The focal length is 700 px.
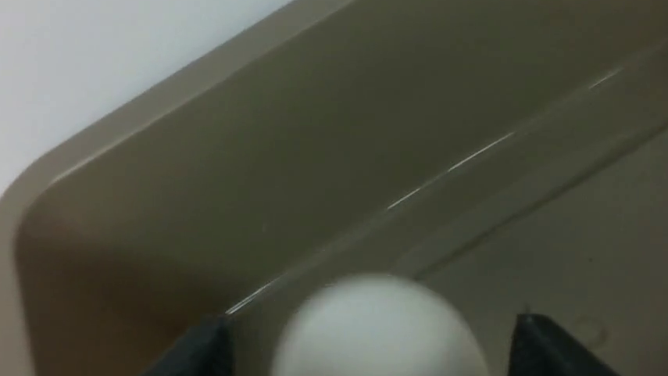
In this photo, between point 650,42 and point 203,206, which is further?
point 650,42

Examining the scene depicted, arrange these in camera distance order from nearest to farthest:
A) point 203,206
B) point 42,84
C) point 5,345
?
point 5,345 → point 42,84 → point 203,206

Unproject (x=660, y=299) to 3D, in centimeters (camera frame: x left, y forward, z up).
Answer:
(-10.9, 23.4, -3.7)

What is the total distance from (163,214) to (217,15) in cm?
6.9

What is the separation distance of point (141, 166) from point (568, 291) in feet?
0.494

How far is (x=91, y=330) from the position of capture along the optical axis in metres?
0.226

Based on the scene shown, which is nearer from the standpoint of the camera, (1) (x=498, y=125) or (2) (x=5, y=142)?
(2) (x=5, y=142)

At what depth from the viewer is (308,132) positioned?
245 millimetres

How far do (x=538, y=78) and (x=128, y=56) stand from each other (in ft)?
0.505

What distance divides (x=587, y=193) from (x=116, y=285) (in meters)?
0.173

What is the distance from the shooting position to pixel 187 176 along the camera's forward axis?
0.769 feet

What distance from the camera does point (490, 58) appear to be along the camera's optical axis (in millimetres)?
260

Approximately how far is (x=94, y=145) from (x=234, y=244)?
6.4 centimetres

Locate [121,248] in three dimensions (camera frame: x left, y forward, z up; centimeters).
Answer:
(7.2, 24.0, -2.1)

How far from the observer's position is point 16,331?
7.80 inches

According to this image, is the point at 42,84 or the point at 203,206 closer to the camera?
the point at 42,84

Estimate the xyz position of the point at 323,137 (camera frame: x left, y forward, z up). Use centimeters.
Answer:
(0.4, 25.0, 1.8)

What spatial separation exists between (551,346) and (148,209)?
165 millimetres

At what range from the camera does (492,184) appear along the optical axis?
277 millimetres

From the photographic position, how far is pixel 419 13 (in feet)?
0.772

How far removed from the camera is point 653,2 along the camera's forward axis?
276 millimetres

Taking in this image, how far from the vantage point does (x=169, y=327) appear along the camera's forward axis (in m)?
0.263

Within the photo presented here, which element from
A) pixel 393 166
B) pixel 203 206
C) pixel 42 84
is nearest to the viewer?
pixel 42 84
